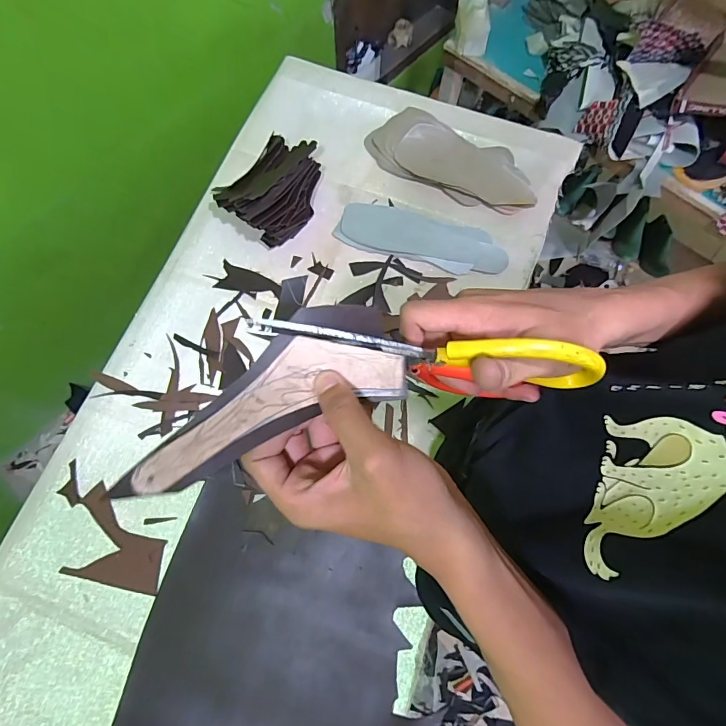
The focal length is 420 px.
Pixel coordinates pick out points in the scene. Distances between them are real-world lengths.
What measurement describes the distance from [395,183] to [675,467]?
2.208 ft

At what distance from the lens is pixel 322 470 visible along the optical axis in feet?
0.839

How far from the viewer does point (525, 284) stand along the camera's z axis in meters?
0.708

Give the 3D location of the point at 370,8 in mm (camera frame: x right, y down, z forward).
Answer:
(24, -1082, 1282)

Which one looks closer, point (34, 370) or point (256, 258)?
point (256, 258)

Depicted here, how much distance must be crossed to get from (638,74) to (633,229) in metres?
0.478

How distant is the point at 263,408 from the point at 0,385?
1204 mm

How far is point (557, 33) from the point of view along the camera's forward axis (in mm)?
976

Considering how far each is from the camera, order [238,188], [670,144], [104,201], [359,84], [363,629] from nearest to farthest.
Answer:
[363,629]
[238,188]
[359,84]
[670,144]
[104,201]

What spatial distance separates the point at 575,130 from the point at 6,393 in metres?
1.537

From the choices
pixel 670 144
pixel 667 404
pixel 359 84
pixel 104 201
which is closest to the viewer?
pixel 667 404

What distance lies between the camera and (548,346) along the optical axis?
0.229 meters

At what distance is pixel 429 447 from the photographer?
63.6cm

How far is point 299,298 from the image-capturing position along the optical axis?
710 millimetres

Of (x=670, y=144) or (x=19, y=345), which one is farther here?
(x=19, y=345)

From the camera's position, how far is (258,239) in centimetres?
73.7

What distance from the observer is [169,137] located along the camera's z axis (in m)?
1.031

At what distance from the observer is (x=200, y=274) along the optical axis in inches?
28.45

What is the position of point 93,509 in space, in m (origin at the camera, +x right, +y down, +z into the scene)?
(-0.387, 0.211, 0.605)

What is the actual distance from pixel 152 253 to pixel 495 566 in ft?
3.893

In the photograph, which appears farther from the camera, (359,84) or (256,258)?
(359,84)

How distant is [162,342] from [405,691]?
611 mm

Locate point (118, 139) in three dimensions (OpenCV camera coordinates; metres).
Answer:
(-0.560, -0.512, 0.963)
